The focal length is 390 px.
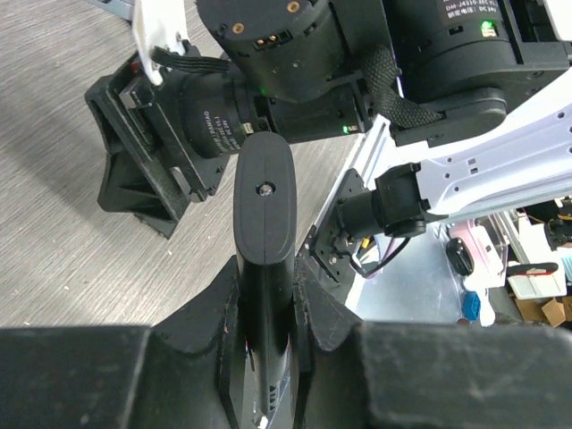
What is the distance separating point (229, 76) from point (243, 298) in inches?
6.46

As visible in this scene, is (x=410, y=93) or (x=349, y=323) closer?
(x=349, y=323)

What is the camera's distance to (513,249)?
124.0cm

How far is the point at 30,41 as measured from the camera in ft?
1.01

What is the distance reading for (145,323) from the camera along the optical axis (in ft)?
1.05

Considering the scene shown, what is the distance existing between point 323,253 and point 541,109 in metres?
0.32

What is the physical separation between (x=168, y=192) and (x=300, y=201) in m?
0.29

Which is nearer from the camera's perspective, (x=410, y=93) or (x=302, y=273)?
(x=302, y=273)

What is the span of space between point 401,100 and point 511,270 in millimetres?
978

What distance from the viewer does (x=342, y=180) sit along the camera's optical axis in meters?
0.61

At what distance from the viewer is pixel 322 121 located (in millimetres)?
214

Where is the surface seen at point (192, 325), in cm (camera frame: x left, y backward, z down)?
(1.9, -7.9, 2.3)

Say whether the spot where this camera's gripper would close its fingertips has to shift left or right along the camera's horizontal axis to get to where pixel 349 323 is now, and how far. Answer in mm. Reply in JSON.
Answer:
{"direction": "right", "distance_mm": 22}

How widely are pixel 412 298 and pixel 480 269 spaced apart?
11.64 inches

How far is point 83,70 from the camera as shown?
1.108 ft

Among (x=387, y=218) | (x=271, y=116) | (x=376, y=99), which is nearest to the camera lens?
(x=376, y=99)

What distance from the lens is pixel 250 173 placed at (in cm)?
8.7

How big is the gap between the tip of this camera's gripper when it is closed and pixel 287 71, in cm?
8.0

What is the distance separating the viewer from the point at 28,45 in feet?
1.00

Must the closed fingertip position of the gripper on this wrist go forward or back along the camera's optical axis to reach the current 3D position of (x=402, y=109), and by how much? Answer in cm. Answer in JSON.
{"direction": "forward", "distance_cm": 4.4}

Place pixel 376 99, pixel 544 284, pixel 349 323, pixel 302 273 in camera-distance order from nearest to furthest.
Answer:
pixel 349 323
pixel 302 273
pixel 376 99
pixel 544 284

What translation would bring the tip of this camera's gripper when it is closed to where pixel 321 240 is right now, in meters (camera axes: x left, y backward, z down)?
(-0.055, -0.373, 0.017)

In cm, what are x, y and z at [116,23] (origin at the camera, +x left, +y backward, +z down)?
(16.9, -37.6, -19.0)

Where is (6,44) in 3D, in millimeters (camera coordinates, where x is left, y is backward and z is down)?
(220, -294, -134)

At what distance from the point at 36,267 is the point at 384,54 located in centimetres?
26.9

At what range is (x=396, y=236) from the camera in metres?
0.51

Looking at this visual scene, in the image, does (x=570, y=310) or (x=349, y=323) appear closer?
(x=349, y=323)
